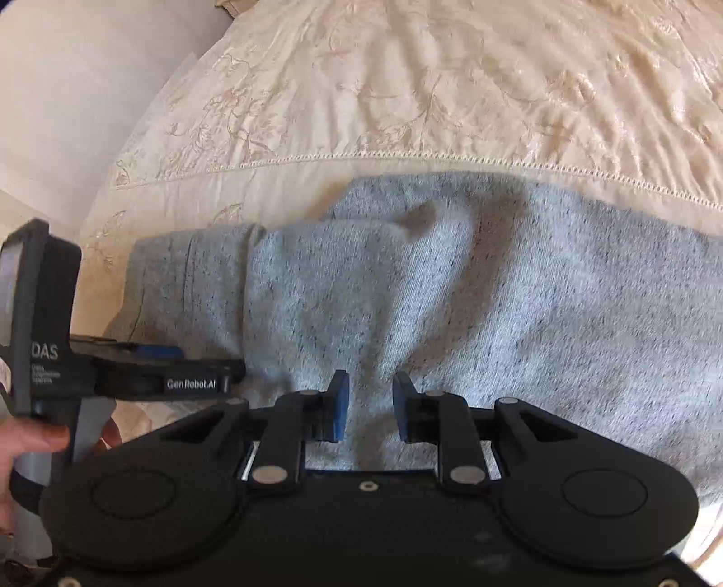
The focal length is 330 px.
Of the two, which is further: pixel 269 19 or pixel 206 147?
pixel 269 19

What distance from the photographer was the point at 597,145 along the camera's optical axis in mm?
205

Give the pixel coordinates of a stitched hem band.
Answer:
(406,156)

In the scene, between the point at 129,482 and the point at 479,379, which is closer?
the point at 129,482

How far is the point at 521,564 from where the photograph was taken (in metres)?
0.03

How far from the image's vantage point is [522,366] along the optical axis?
17.9 centimetres

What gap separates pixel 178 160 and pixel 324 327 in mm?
368

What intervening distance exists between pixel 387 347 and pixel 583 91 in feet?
0.93

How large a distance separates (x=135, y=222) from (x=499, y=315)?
47.9 centimetres

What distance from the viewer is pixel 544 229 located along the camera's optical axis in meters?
0.20

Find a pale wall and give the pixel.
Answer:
(91, 90)

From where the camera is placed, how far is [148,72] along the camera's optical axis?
948mm

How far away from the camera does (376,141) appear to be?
0.28 metres

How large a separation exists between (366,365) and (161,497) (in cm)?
16.5

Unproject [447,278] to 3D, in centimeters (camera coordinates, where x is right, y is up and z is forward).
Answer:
(4.8, 1.0, 20.7)

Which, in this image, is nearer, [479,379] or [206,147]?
[479,379]

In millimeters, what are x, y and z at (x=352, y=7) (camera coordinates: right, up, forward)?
(-29, 449, 383)

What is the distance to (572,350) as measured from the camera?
0.561 ft

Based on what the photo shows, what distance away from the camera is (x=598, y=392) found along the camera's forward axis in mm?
159
